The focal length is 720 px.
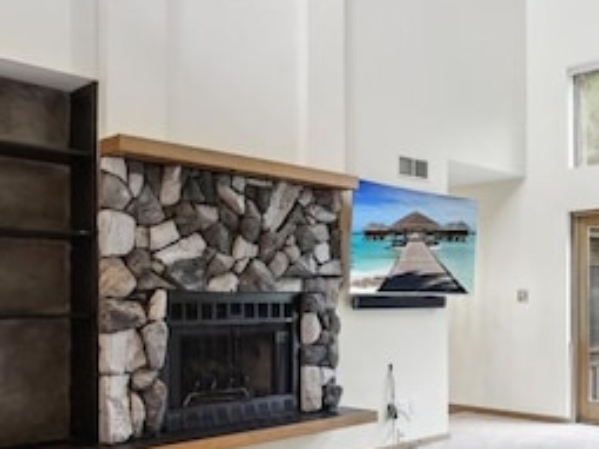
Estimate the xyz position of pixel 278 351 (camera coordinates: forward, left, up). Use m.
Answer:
(4.85, 0.12, -0.86)

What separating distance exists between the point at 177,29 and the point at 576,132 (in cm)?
408

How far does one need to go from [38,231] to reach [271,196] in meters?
1.39

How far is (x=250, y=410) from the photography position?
15.0 feet

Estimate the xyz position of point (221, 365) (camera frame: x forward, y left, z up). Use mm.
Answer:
(4581, 460, -894)

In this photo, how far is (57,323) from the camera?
4.35 meters

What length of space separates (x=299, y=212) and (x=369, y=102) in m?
1.30

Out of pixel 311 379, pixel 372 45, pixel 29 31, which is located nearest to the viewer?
pixel 29 31

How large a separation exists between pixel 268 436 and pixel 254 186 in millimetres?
1561

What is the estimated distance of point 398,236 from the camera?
221 inches

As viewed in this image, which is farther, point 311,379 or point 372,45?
point 372,45

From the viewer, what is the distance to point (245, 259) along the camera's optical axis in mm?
4630

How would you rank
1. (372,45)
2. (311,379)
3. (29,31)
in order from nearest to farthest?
(29,31) < (311,379) < (372,45)

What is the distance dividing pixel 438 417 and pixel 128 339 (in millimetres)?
2930

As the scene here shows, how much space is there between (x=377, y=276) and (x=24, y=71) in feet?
8.61

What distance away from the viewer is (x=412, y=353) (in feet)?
18.8

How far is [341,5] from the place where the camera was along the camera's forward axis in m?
5.53

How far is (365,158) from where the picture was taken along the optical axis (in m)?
5.65

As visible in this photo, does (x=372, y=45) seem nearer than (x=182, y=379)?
No

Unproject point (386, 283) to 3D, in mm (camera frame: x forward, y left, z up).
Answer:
(5501, -688, -460)

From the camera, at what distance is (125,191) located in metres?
4.15

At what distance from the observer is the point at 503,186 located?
24.2 ft

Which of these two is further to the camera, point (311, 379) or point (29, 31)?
point (311, 379)
